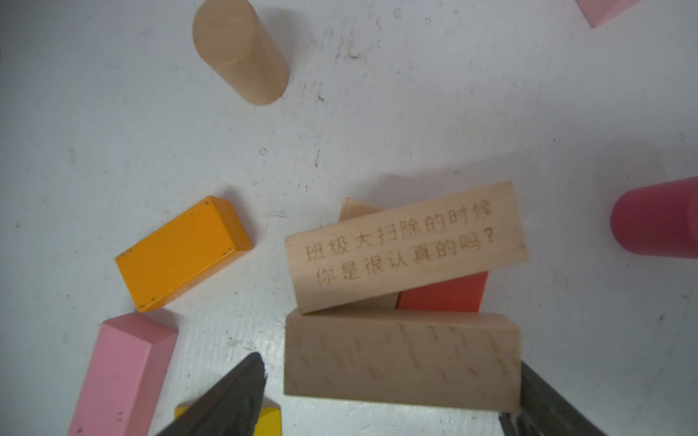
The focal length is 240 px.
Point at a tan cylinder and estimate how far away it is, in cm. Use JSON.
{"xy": [233, 43], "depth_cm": 9.8}
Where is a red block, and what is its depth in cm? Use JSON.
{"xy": [456, 295], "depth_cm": 9.1}
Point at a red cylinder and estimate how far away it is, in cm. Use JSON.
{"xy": [655, 212], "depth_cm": 9.4}
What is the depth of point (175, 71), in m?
0.131
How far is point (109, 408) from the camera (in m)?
0.113
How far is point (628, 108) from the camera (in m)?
0.113
